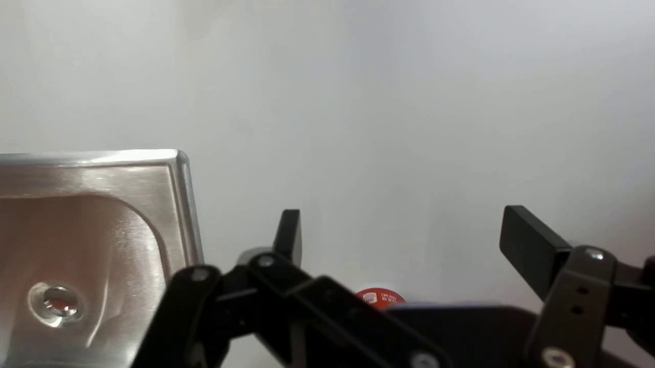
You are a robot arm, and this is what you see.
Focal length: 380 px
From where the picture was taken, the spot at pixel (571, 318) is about 3.2 in away.
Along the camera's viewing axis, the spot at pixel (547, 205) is 11.1 in out.
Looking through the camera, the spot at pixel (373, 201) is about 11.2 in away.
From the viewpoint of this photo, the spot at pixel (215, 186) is 11.2 in away.
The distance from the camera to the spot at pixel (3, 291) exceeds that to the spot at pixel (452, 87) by 7.5 in.
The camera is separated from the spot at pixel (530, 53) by 9.7 in.
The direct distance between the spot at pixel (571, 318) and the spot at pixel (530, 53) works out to 8.5 in.
